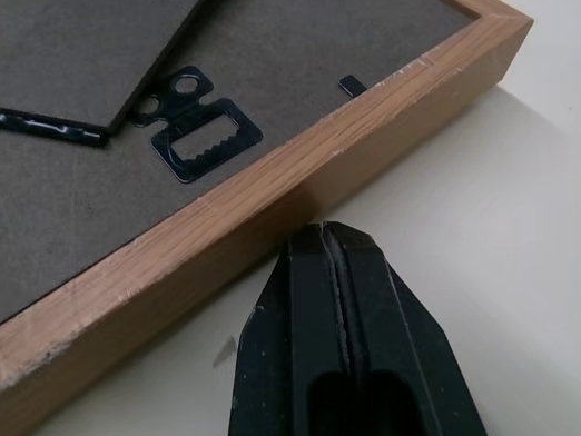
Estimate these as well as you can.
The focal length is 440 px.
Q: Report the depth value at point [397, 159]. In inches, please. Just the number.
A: 4.9
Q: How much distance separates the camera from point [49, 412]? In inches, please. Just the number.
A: 3.1
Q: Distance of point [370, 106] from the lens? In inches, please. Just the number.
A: 3.8
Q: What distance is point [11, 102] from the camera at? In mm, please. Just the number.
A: 98
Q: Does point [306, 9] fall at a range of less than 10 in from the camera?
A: yes
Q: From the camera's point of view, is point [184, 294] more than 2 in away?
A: yes
